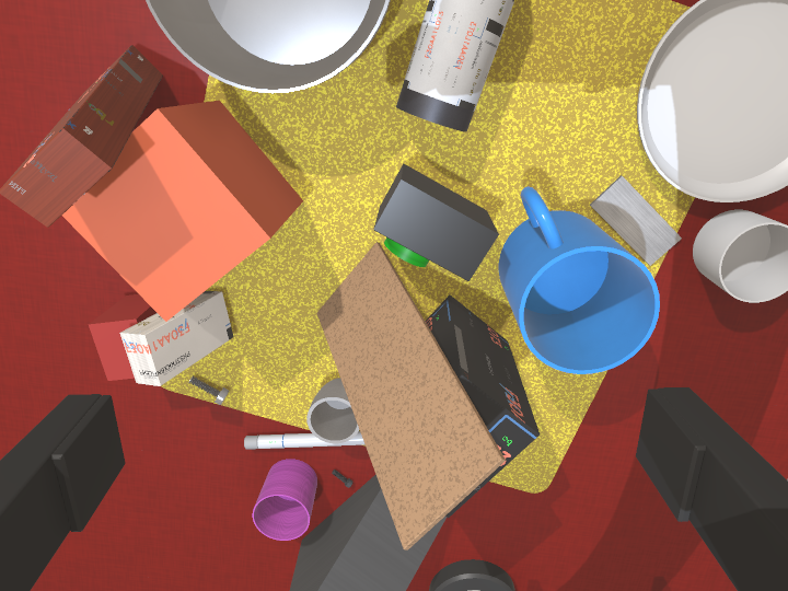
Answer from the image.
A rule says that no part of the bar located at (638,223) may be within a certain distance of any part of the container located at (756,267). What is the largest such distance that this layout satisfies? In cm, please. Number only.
1.3

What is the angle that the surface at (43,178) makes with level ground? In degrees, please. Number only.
19

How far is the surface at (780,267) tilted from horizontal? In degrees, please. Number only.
89

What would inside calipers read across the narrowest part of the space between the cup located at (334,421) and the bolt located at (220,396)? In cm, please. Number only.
8.2

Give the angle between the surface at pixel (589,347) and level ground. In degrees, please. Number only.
90

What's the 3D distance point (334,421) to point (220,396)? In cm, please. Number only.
10.5

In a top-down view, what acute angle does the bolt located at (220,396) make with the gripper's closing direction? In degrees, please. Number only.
33

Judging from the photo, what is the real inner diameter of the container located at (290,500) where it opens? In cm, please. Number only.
4.9

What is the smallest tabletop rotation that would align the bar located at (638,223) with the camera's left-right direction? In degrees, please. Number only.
42

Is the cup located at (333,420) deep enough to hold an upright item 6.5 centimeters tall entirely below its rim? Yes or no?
no

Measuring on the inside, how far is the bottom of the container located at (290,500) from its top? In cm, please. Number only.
5.0

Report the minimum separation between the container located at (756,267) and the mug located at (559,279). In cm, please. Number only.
6.5

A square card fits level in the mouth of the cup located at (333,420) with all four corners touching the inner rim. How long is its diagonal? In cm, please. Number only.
3.9

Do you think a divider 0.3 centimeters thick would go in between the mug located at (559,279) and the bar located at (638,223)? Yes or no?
yes

